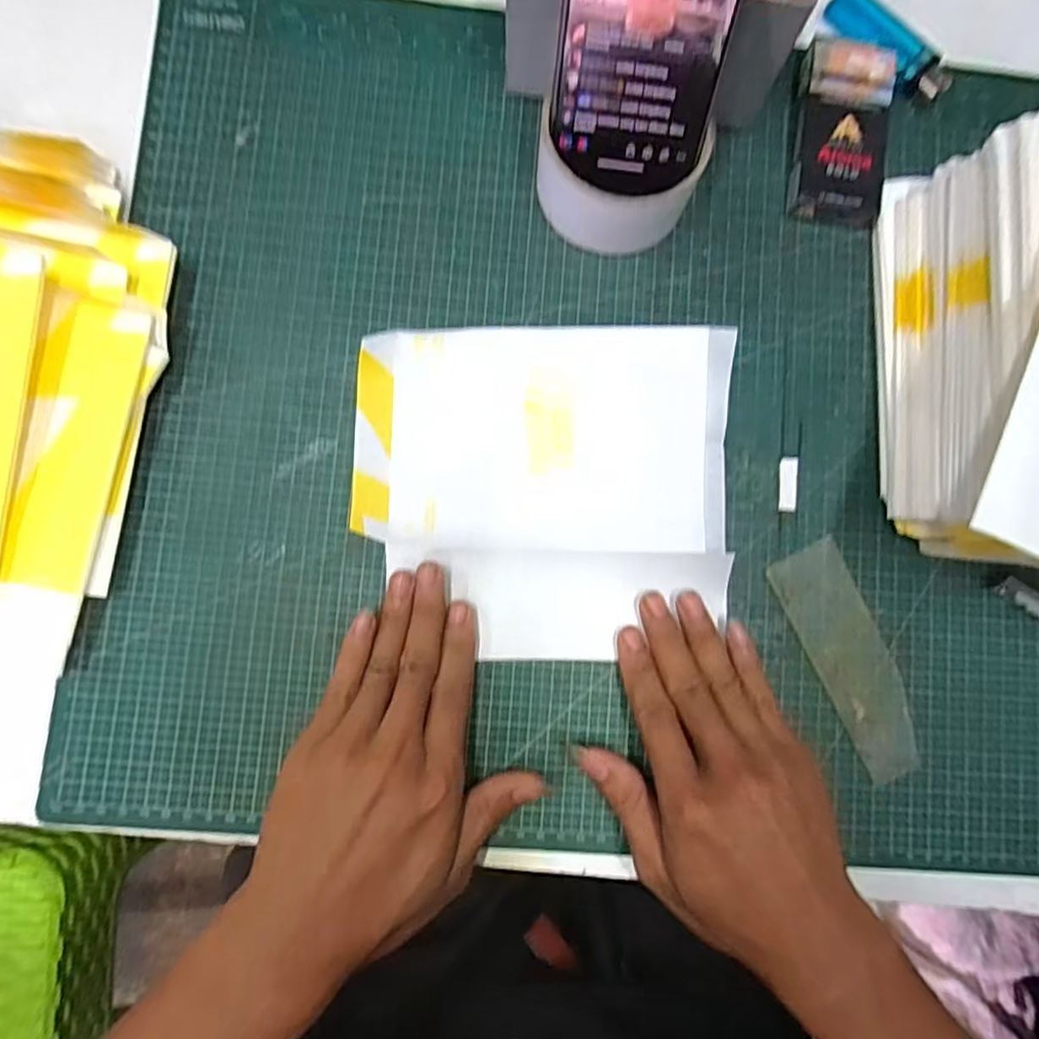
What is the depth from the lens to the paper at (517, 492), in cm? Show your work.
Edge pixels: (350, 492), (726, 492)
Physical span parallel to the image plane: about 18.9 cm
Span in pixels = 726 - 350 = 376 px
Focal length: about 640 px
Depth = focal length * physical span / span in pixels = 640 * 18.9 / 376 = 32.2 cm
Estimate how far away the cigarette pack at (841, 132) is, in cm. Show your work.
Edge pixels: (851, 40), (829, 224)
Physical span parallel to the image plane: about 10.2 cm
Span in pixels = sqrt((851 - 829)^2 + (224 - 40)^2) = 185 px
Depth = focal length * physical span / span in pixels = 640 * 10.2 / 185 = 35.3 cm
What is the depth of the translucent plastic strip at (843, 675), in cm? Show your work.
Edge pixels: (796, 551), (910, 773)
Physical span parallel to the image plane: about 12.9 cm
Span in pixels = sqrt((910 - 796)^2 + (773 - 551)^2) = 250 px
Depth = focal length * physical span / span in pixels = 640 * 12.9 / 250 = 33.0 cm
